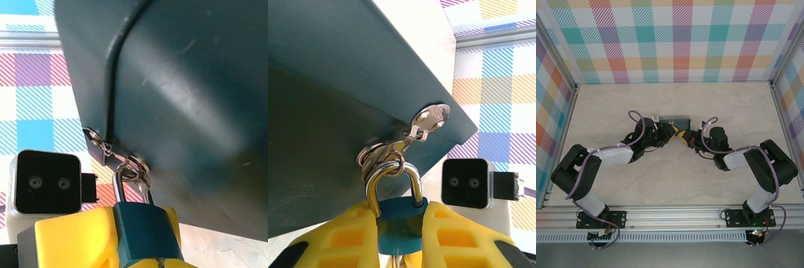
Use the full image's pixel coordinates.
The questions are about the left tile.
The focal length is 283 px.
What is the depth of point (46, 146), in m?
0.703
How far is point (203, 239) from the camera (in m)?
0.400
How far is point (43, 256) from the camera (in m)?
0.104
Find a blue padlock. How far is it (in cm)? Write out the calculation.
Location: (145, 235)
Endpoints: (115, 221), (164, 211)
Size in pixels = sqrt((164 - 115)**2 + (221 - 211)**2) = 50 px
Physical size ~ 1.9 cm
Depth = focal length * physical size / size in pixels = 283 * 1.9 / 50 = 10.8 cm
